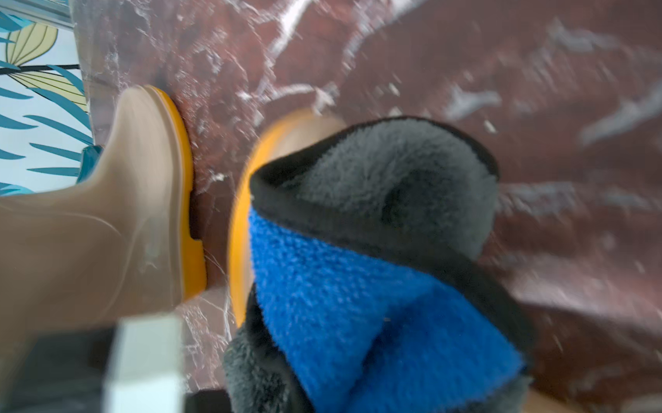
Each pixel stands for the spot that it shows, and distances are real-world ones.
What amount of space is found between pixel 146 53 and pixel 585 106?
43.8 cm

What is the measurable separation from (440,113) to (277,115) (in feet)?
0.419

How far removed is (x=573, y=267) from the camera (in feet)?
0.393

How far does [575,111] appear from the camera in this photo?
0.374 ft

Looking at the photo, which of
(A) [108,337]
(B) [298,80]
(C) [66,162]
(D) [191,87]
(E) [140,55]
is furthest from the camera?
(C) [66,162]

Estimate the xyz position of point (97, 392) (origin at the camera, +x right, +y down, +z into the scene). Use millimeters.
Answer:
(-67, 50, 73)

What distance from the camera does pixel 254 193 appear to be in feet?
0.234

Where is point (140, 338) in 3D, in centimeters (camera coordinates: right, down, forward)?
(-6.8, 4.4, 9.2)

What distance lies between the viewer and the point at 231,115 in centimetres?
25.0

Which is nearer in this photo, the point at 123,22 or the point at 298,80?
the point at 298,80

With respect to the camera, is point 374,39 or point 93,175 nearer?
point 374,39

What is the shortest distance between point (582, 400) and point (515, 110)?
13.2 centimetres

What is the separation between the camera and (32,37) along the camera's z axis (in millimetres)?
518

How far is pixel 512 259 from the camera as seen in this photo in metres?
0.133

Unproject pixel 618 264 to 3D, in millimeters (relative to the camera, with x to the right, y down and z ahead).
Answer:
(122, 23, 111)

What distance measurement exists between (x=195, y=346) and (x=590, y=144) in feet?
1.426

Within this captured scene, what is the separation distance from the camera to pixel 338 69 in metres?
0.179

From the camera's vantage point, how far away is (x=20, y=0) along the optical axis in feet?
1.618

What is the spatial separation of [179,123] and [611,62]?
1.123 feet

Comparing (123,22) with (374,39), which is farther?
(123,22)

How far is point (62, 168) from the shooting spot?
0.534m

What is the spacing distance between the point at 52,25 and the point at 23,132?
0.726 feet

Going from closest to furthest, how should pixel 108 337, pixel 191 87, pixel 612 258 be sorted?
pixel 108 337
pixel 612 258
pixel 191 87
